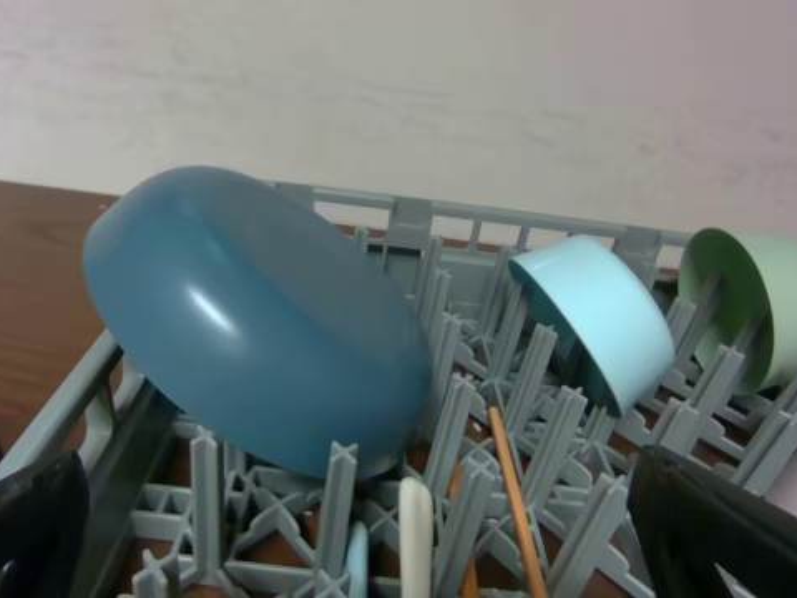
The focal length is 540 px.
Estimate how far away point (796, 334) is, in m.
0.32
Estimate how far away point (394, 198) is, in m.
0.41
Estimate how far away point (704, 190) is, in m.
0.56
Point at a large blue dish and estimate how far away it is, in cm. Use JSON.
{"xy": [268, 329], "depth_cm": 21.1}
